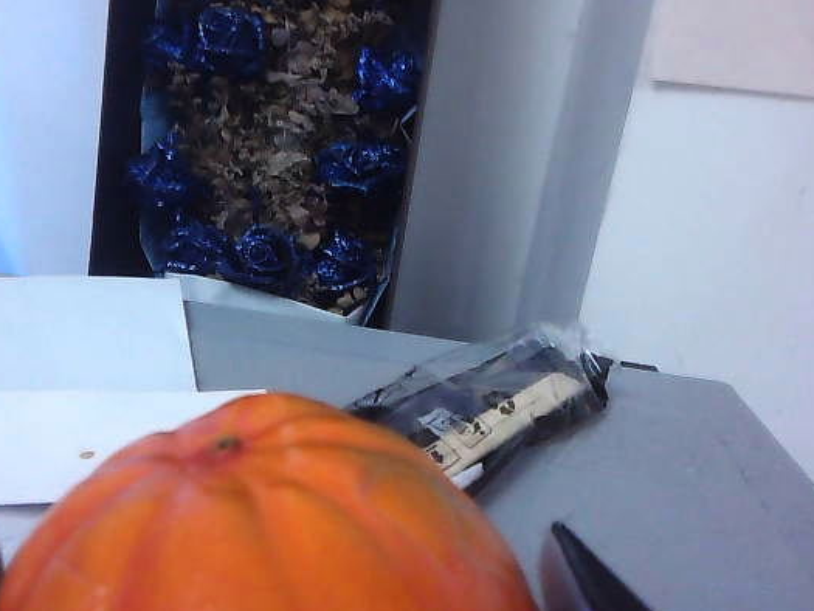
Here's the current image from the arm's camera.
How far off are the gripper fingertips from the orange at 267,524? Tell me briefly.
Measured at the fingertips, my distance to the orange at 267,524 is 0.020 m.

